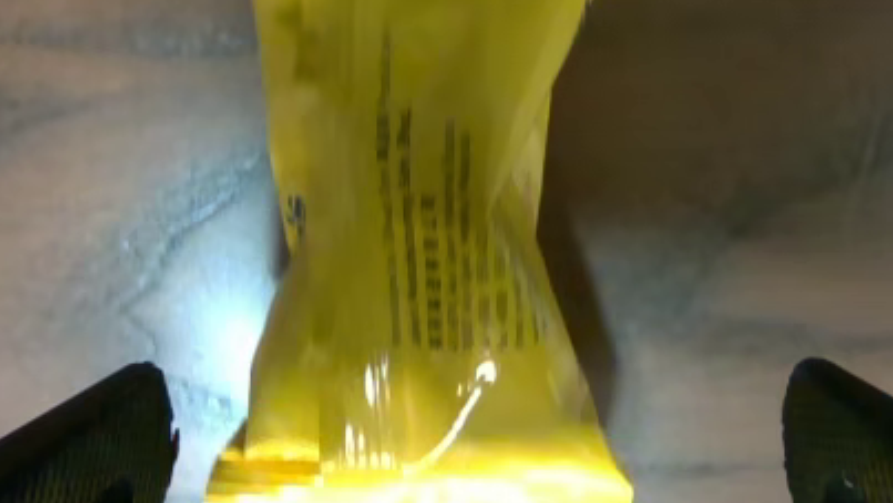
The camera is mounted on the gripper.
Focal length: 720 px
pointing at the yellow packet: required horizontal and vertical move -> 0.6 cm to the left and 0.2 cm down, then it's aligned.
